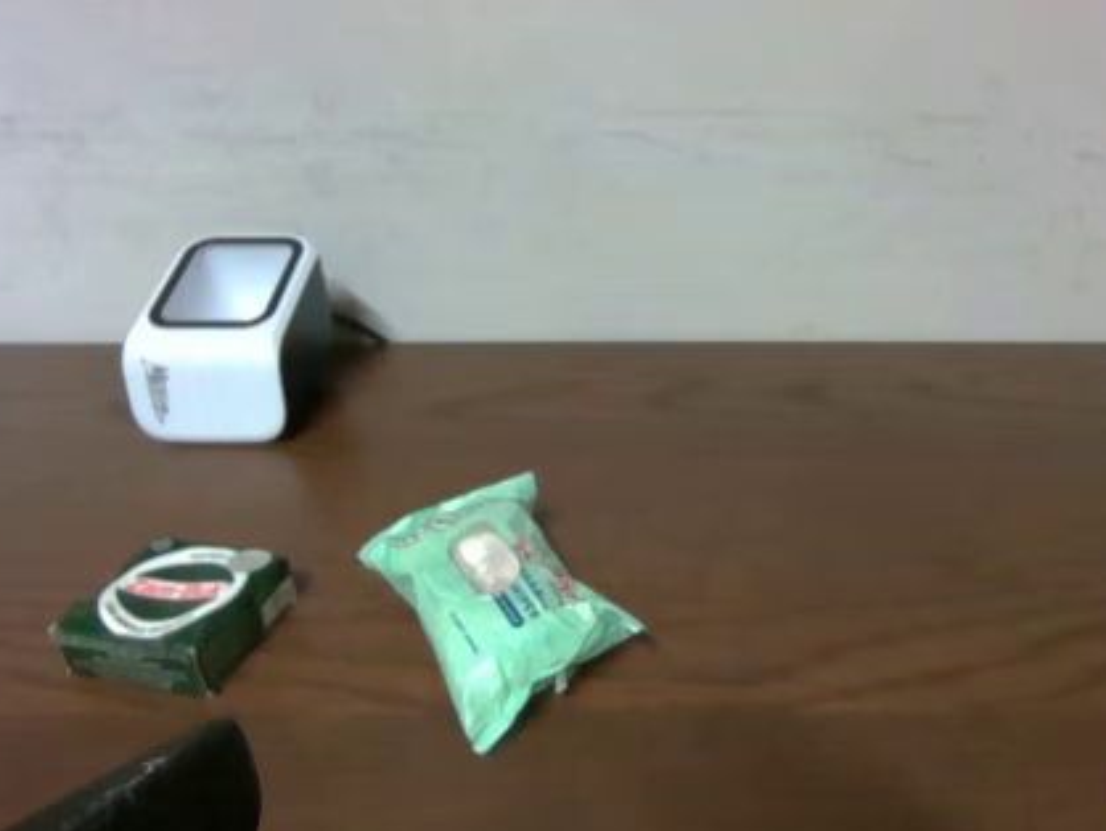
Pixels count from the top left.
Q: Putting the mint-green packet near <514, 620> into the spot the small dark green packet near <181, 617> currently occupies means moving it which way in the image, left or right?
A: Left
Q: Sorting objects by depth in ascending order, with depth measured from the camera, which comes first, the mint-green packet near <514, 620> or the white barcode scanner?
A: The mint-green packet
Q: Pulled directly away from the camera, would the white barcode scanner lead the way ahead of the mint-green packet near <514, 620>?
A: Yes
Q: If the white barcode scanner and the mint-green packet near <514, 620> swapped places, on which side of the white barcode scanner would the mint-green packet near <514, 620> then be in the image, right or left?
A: Left
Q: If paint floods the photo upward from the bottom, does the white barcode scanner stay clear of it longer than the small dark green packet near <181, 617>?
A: Yes
